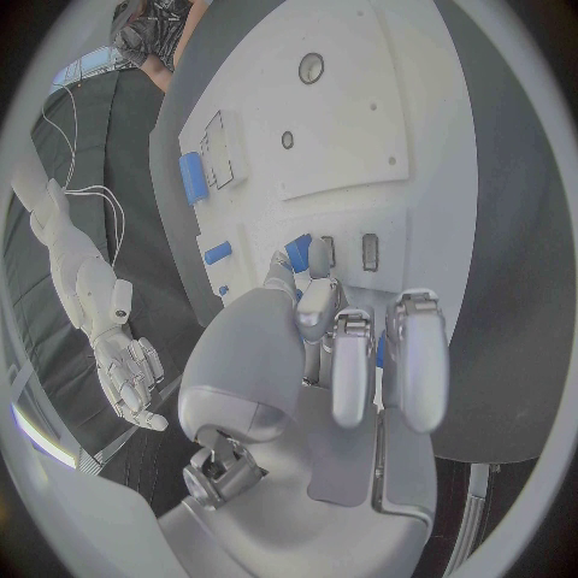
[INFO] distance the surface at 340,140 to the surface at 261,161: 8 centimetres
[INFO] distance the surface at 406,147 to the surface at 414,235: 5 centimetres
[INFO] farther target (the surface at 406,147, the surface at 414,235): the surface at 414,235
[INFO] Distance (the surface at 265,192, the surface at 220,160): 7 centimetres
[INFO] depth to the surface at 220,160: 15 centimetres
